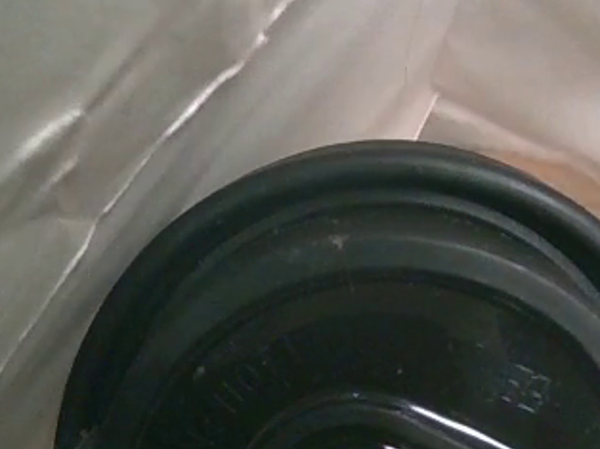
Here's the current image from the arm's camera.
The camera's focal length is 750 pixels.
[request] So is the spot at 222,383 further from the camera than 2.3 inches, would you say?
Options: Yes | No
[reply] Yes
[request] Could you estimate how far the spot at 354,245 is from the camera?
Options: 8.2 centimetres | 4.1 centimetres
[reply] 8.2 centimetres
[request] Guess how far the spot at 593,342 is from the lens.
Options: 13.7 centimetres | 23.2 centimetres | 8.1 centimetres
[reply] 8.1 centimetres
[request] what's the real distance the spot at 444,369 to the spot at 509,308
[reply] 1.0 centimetres.
